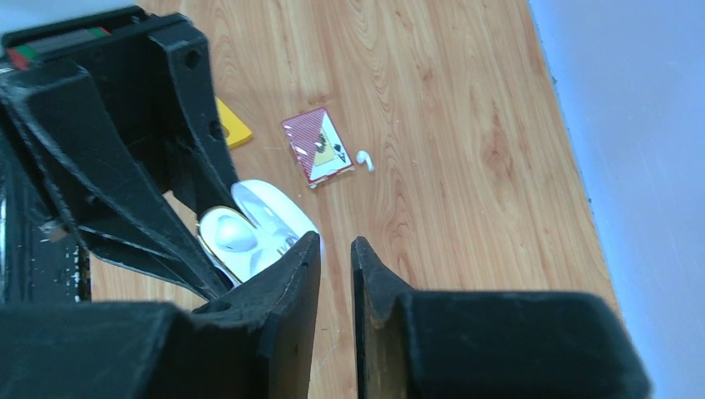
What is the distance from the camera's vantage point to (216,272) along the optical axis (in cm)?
15.8

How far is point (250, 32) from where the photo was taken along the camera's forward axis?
49.1 cm

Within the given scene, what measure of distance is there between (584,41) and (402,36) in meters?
0.302

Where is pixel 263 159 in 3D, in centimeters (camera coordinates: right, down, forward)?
(-10.8, -4.9, 45.6)

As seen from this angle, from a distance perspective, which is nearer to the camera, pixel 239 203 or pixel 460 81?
pixel 239 203

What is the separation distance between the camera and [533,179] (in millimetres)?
563

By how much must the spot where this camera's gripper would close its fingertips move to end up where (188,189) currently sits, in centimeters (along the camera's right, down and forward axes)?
(-7.7, -2.2, 3.4)

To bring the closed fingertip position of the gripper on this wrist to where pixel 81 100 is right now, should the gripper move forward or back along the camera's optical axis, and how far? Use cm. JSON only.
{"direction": "back", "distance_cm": 3.6}

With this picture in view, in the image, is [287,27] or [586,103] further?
[586,103]

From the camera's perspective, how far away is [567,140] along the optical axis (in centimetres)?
60.1

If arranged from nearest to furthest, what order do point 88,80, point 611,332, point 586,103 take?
point 611,332, point 88,80, point 586,103

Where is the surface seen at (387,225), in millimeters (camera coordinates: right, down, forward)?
(52, 38, 481)

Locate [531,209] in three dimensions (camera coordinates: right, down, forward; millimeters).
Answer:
(282, 19, 549)

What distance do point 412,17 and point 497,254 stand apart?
39.3 cm

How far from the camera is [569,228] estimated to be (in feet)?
1.837

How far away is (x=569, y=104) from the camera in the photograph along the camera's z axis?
613mm

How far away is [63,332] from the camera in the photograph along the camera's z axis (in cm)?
3.2

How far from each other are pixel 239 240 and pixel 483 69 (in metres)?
0.560

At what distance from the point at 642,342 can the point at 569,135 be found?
1.116ft

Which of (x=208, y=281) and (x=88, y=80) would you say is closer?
(x=88, y=80)

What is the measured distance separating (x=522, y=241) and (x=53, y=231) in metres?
0.543

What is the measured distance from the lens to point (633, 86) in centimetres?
51.7

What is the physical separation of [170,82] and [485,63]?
1.865 feet

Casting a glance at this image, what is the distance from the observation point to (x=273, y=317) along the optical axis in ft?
0.228

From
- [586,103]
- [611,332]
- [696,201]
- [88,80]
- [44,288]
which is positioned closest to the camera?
[611,332]

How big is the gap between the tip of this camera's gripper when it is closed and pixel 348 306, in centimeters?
31.6

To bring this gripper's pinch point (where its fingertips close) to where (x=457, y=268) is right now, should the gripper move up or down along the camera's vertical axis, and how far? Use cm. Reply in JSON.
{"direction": "down", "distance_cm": 8.0}
